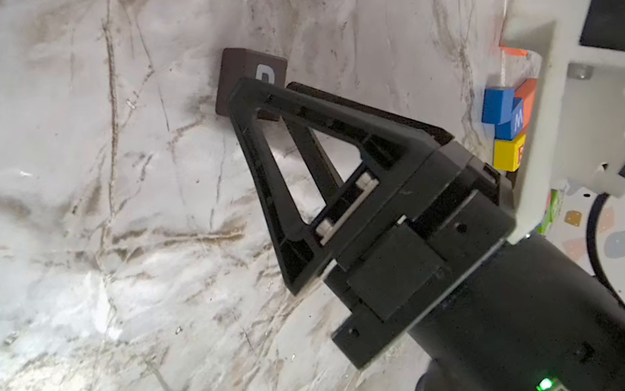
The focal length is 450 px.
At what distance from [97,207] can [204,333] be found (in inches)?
3.69

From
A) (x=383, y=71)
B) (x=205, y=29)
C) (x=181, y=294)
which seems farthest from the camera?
(x=383, y=71)

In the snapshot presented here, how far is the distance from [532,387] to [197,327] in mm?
137

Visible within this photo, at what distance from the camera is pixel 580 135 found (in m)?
0.165

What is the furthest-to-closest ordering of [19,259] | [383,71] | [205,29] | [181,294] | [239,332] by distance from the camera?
[383,71] → [239,332] → [181,294] → [205,29] → [19,259]

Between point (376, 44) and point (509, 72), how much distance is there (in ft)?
0.813

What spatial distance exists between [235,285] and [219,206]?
0.045m

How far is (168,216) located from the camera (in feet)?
0.648

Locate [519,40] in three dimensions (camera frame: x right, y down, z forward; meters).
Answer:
(0.063, -0.047, 0.162)

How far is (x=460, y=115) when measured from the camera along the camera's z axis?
16.72 inches

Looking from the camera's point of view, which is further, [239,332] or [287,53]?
[239,332]

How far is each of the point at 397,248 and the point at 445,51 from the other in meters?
0.272

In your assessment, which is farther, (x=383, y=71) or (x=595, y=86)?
(x=383, y=71)

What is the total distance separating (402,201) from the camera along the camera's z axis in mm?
149

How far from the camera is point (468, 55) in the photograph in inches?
16.31

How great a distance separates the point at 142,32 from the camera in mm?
164

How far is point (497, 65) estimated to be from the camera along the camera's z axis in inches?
18.51

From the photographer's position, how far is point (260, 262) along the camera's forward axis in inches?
10.13

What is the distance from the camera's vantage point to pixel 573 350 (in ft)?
0.532

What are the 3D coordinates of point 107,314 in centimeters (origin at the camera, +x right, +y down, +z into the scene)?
(-8.6, 4.7, 18.4)

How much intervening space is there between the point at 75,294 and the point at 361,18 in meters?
0.214

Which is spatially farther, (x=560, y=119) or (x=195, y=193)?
(x=195, y=193)

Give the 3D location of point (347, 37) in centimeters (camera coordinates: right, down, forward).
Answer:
(1.9, -8.7, 27.3)
